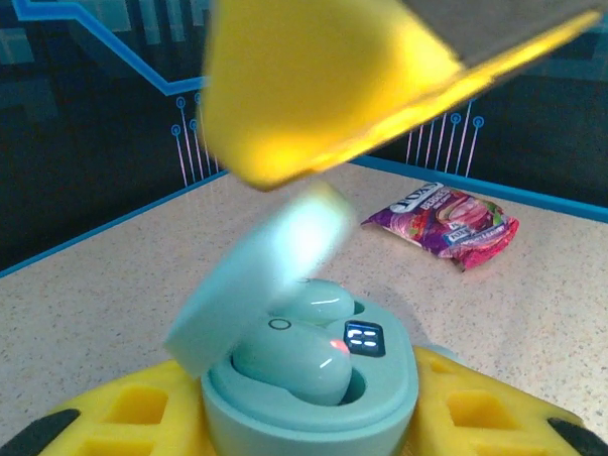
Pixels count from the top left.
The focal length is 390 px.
the spot at (x=123, y=249)–the raised lid at pixel (x=256, y=280) distance: 19 inches.
the spot at (x=62, y=325) depth value: 14 inches.
depth offset the spot at (x=495, y=182) relative to the raised lid at pixel (x=256, y=280): 24 inches.
the charging case at pixel (x=311, y=443) depth value: 2 inches.
